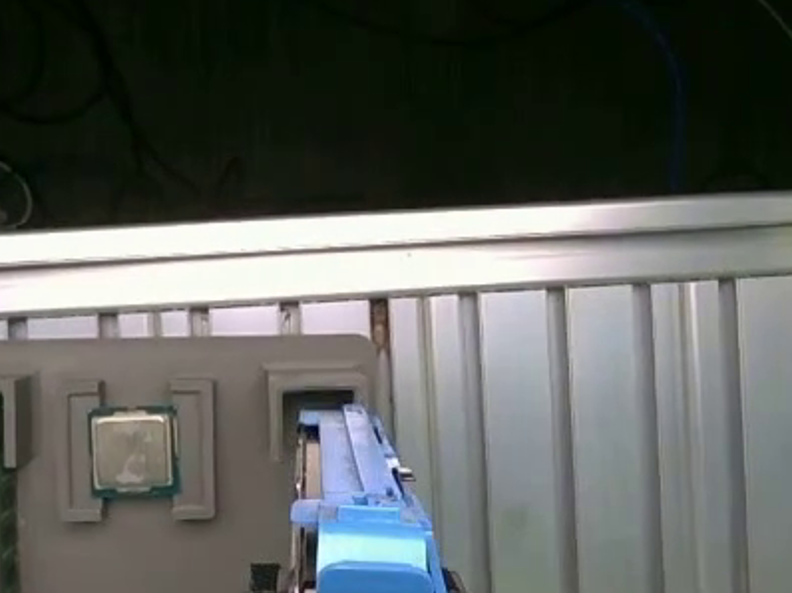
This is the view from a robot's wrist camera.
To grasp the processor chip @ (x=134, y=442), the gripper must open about 1.3 inches.
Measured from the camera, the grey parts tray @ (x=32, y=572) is 13.3 inches away.
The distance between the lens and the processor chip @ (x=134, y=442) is 12.9 inches.
